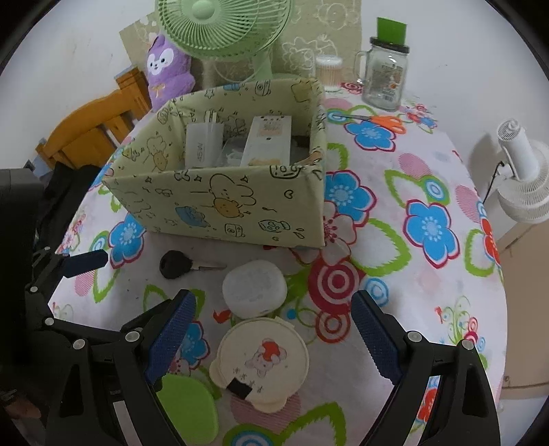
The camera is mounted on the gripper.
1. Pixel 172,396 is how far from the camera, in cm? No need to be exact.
13cm
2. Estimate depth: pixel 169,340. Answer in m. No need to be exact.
0.08m
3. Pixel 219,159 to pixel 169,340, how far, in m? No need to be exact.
0.21m
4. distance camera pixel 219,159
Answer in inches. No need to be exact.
9in
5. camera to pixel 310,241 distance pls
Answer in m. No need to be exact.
0.17m
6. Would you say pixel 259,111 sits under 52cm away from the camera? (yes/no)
Yes
